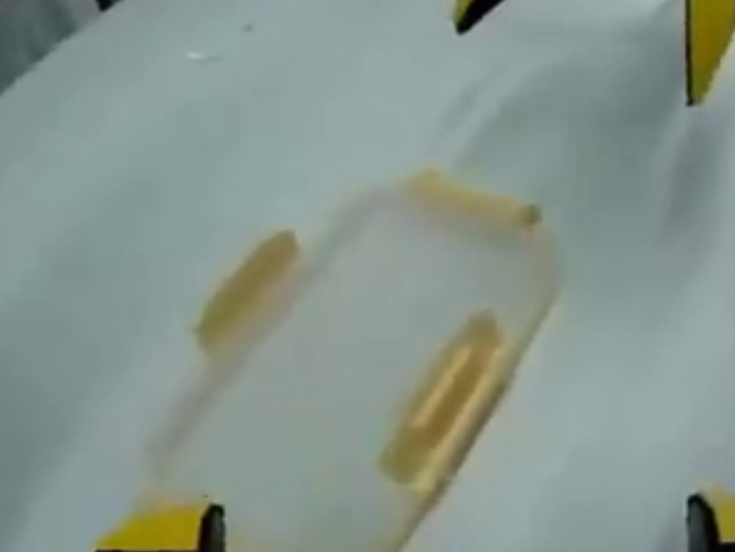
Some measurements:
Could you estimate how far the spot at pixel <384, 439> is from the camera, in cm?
18.4 centimeters

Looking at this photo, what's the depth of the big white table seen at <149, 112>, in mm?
430 millimeters

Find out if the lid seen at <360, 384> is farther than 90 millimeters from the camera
yep

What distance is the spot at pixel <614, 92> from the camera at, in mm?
274 millimeters

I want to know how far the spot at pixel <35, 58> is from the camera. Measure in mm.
871 millimeters

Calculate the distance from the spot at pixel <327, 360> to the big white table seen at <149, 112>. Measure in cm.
33.4 centimeters

